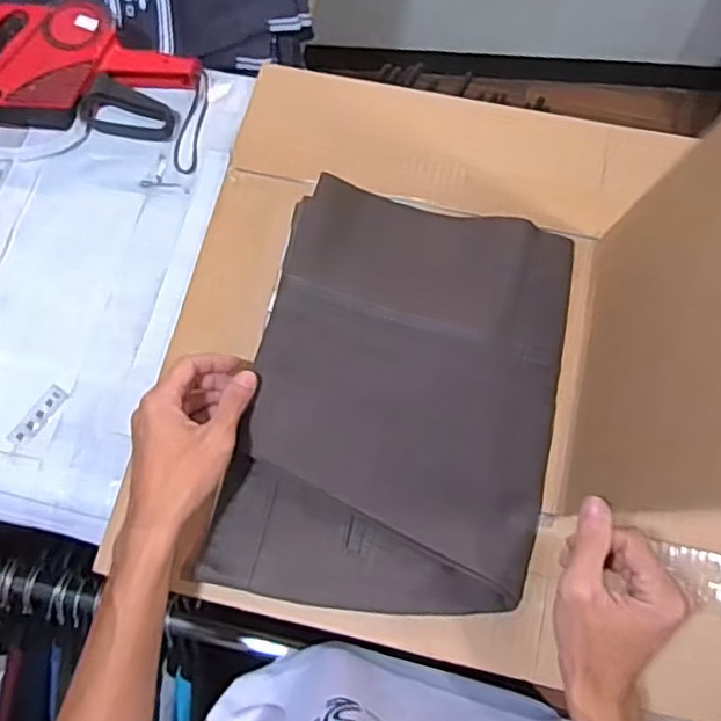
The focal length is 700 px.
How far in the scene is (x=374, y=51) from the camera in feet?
5.694

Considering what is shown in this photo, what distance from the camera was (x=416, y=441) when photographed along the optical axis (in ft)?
1.875

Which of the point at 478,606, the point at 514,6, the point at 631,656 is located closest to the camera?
the point at 631,656

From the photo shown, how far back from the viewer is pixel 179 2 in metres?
0.802

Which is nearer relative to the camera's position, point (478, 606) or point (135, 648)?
point (135, 648)

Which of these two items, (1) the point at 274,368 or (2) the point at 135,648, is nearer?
(2) the point at 135,648

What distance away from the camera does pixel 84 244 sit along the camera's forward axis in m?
0.681

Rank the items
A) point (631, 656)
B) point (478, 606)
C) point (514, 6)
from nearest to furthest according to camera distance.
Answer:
1. point (631, 656)
2. point (478, 606)
3. point (514, 6)

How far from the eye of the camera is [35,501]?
0.619 meters

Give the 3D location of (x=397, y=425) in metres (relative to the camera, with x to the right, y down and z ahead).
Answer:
(0.031, 0.052, 0.574)

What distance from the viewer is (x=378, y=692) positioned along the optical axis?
0.516m

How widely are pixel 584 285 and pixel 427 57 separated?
1323 millimetres

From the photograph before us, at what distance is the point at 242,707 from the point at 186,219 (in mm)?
430

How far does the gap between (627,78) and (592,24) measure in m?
0.159

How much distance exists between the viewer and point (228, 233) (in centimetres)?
67.3

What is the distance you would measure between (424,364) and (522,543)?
6.43 inches

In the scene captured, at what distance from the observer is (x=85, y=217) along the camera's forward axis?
689mm

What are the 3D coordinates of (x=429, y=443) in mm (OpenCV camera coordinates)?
(57, 66, 570)

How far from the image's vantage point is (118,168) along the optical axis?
70.4cm

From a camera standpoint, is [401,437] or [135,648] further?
[401,437]

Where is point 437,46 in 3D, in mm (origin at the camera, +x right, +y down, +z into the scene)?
(196, -789, 1707)

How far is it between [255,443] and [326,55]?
56.57 inches

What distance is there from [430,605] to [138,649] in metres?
0.220
